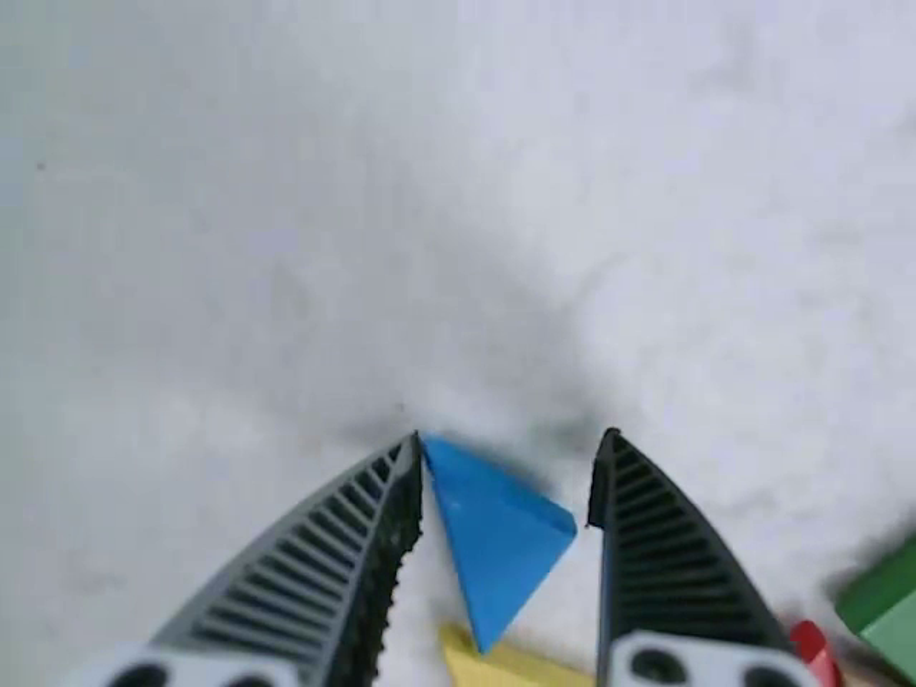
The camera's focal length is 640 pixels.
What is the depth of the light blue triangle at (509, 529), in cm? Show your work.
Actual size ≈ 2.3 cm
Edge pixels: (450, 546), (570, 513)
Apparent size = √((570 − 450)² + (546 − 513)²) = 124 px
Depth = focal length × actual size / apparent size = 640 × 2.3 / 124 = 11.9 cm
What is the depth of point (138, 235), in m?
0.11
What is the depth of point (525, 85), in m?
0.10
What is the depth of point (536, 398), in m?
0.12
